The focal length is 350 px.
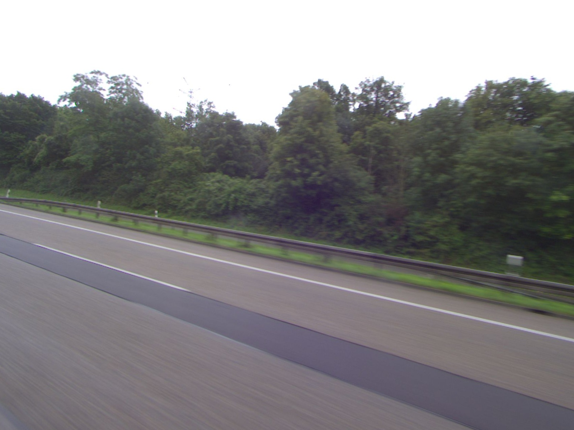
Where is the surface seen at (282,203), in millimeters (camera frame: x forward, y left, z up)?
(33653, 364, 1059)

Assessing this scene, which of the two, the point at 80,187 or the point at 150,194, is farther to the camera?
the point at 80,187

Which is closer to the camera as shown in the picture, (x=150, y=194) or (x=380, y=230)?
(x=380, y=230)

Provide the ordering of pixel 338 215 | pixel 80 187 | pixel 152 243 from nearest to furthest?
pixel 152 243
pixel 338 215
pixel 80 187

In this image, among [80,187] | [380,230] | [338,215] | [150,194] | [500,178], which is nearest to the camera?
[500,178]

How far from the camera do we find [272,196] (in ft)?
123

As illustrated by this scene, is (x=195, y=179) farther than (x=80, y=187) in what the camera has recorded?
No

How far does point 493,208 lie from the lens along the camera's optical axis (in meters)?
26.6

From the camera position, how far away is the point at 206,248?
14.6m

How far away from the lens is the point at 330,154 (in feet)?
105

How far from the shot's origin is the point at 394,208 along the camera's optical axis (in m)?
29.2

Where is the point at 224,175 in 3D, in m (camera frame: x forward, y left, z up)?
(40.55, 7.06, 4.30)

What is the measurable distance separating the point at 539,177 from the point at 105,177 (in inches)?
1721

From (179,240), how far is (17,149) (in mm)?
49564

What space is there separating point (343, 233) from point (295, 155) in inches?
326

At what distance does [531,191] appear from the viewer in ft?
76.7

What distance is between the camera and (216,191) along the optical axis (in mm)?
37711

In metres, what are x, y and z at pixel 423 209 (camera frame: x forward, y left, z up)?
(30.13, -11.72, 0.47)

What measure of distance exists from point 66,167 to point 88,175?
510 cm

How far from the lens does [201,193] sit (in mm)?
37901

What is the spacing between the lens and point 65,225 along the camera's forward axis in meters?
16.6

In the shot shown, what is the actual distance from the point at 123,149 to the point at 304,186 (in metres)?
24.4

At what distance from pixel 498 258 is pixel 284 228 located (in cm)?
1789
